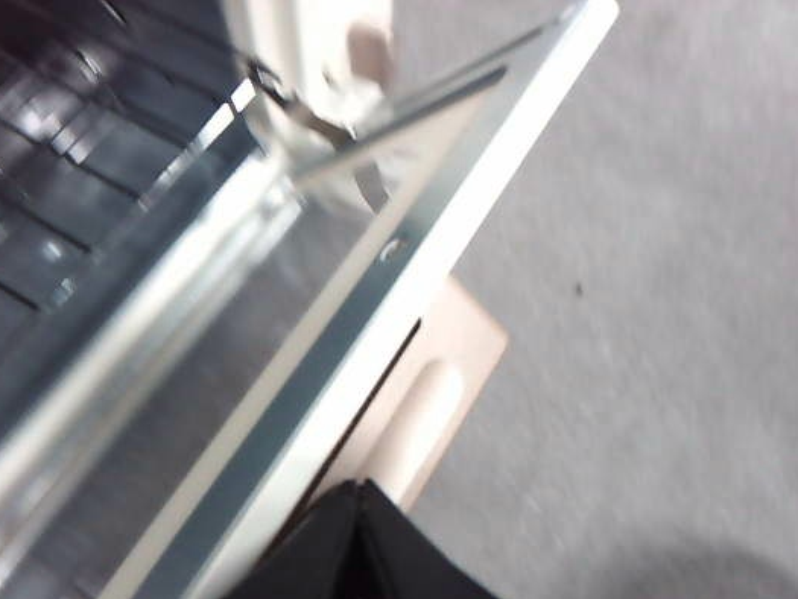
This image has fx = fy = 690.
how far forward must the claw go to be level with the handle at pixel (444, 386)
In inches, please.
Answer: 0.9
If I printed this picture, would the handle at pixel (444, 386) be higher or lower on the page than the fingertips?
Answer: higher
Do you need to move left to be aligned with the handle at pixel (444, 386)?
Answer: no
